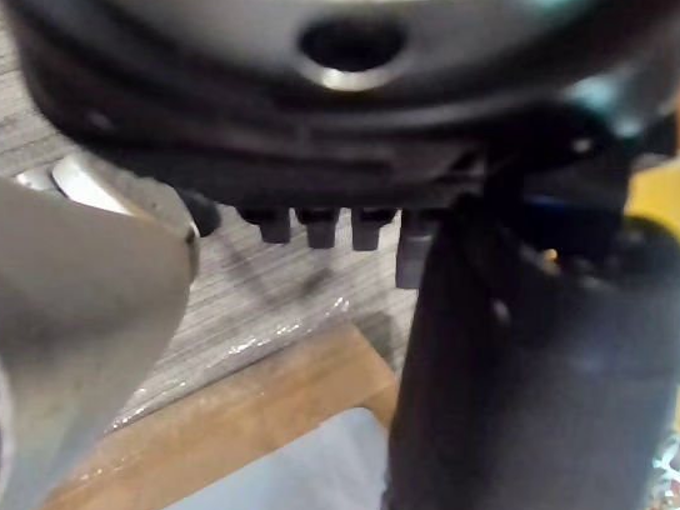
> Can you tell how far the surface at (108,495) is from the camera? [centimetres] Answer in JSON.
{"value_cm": 47.5}
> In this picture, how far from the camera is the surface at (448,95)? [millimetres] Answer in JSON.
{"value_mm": 45}
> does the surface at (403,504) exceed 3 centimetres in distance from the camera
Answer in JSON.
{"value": true}
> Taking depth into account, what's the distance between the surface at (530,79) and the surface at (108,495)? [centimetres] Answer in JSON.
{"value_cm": 63.7}
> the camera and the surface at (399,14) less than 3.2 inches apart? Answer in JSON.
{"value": true}
